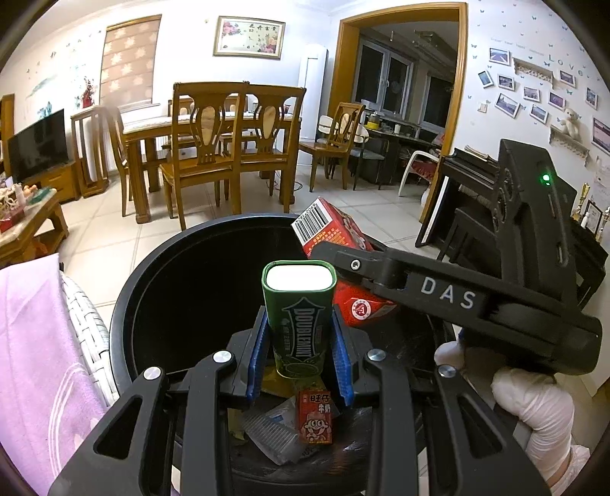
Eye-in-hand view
I'm wondering whether the green tin is less wide than 0.7 inches.
(A) No (B) Yes

A

Next: the green tin or the black bin, which is closer to the camera?
(A) the black bin (B) the green tin

B

